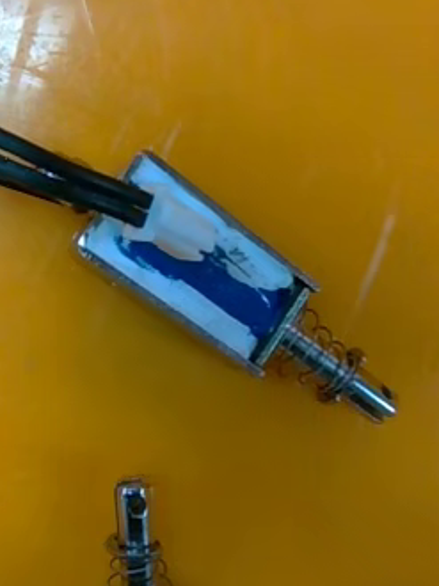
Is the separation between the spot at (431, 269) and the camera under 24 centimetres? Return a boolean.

true

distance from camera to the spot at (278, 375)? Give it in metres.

approx. 0.109 metres

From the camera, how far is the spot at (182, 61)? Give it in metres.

approx. 0.101 metres

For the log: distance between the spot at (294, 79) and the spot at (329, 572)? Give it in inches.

approx. 3.1 inches

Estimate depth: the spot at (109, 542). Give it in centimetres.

approx. 10.6 centimetres

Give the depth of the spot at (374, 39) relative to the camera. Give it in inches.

approx. 4.2 inches

